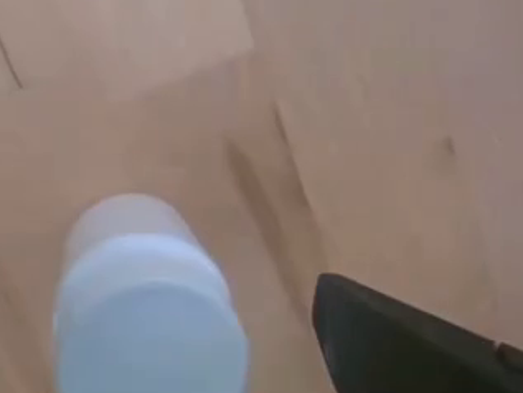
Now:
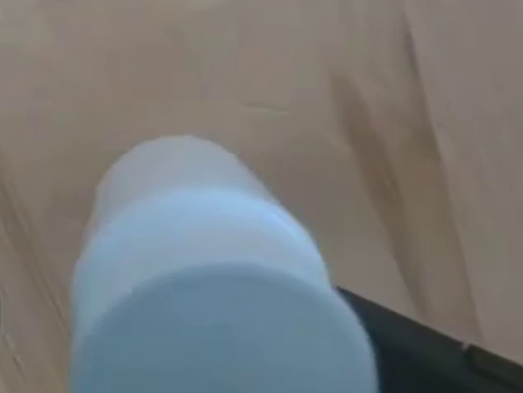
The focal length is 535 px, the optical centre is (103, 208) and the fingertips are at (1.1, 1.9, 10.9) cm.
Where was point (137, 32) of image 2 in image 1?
[82, 113]
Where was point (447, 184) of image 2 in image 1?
[318, 227]
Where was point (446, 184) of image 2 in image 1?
[317, 227]
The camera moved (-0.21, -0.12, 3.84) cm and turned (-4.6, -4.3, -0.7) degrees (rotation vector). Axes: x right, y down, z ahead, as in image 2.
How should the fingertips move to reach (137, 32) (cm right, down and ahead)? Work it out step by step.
Same point in image 1: (82, 113)
Lens distortion: small
Corrected for the turn = (82, 113) rotated by (4.6, 4.3, 0.7) degrees = (124, 68)
Disparity in y = 68 - 32 = 36 px
Pixels from centre = 68 - 208 = -140 px
Depth = (focal length · move down - pixels from centre · move ahead) / disparity = (535 · (-0.12) - (-140) · 3.84) / 36 = (-64.2 - (-537.6)) / 36 = 473.4 / 36 = 13.1 cm
Right of the camera = (x - centre x) · depth / focal length = (137 - 103) · 13.1 / 535 = 0.8 cm
Down from the camera = (y - centre y) · depth / focal length = (32 - 208) · 13.1 / 535 = -4.3 cm
Offset = (right, down, depth) - fingertips = (0.8, -4.3, 13.1) - (1.1, 1.9, 10.9) = (-0.3, -6.2, 2.2) cm
Between the fingers? no
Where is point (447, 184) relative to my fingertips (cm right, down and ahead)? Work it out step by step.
Same point in image 1: (318, 227)
Lens distortion: small
Corrected for the turn = (318, 227) rotated by (4.6, 4.3, 0.7) degrees = (366, 187)
Disparity in x = 366 - 447 = -81 px
Pixels from centre = 366 - 103 = 263 px
Depth = (focal length · move right - pixels from centre · move ahead) / disparity = (535 · (-0.21) - 263 · 3.84) / (-81) = (-112.35 - 1009.92) / (-81) = -1122.27 / (-81) = 13.9 cm
Right of the camera = (x - centre x) · depth / focal length = (447 - 103) · 13.9 / 535 = 8.9 cm
Down from the camera = (y - centre y) · depth / focal length = (184 - 208) · 13.9 / 535 = -0.6 cm
Offset = (right, down, depth) - fingertips = (8.9, -0.6, 13.9) - (1.1, 1.9, 10.9) = (7.8, -2.5, 3.0) cm
Between the fingers? no
